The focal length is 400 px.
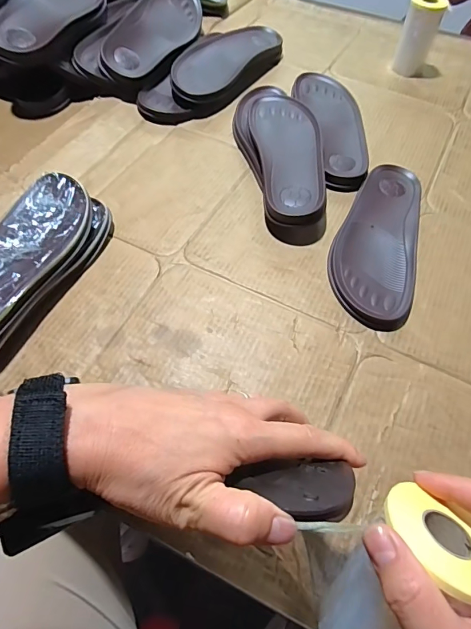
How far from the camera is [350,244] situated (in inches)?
18.74

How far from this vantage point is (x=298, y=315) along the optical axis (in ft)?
1.420

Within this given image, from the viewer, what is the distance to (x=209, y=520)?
0.176 meters

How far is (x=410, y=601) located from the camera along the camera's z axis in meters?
0.163

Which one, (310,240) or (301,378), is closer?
(301,378)

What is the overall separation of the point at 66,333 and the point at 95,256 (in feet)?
0.332

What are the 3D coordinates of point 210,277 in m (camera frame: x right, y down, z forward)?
(-0.029, -0.042, 0.460)

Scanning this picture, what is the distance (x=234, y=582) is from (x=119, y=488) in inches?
7.48

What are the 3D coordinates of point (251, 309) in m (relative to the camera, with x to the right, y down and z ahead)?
(0.018, -0.005, 0.435)

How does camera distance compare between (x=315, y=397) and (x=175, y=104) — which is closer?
(x=315, y=397)

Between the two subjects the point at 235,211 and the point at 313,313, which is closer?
the point at 313,313

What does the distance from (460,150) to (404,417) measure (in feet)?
1.490

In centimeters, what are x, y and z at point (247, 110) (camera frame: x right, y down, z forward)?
(1.9, -30.5, 60.8)

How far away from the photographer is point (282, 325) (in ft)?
1.398

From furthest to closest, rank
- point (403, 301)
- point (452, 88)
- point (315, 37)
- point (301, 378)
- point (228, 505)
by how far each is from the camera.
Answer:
point (315, 37)
point (452, 88)
point (403, 301)
point (301, 378)
point (228, 505)

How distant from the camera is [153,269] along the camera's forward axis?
469mm

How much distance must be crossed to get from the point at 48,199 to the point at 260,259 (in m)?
0.260

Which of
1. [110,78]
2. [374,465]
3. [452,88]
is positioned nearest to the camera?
[374,465]

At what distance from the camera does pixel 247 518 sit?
0.563 feet

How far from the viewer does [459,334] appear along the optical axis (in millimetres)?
426

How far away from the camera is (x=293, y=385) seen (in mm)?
391

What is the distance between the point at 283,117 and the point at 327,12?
0.443 metres

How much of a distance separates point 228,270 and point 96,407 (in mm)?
292
